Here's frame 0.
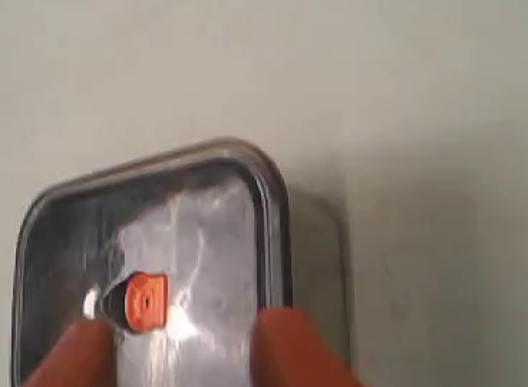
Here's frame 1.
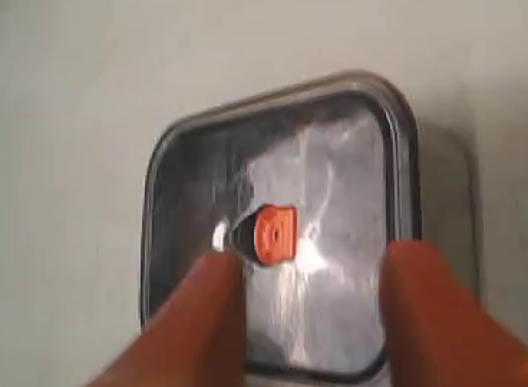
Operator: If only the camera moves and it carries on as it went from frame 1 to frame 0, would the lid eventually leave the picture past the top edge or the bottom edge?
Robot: The bottom edge
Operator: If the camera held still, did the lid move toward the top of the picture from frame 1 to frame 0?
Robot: No
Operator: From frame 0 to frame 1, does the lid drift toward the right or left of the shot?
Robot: Right
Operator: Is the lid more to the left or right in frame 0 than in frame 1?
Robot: Left
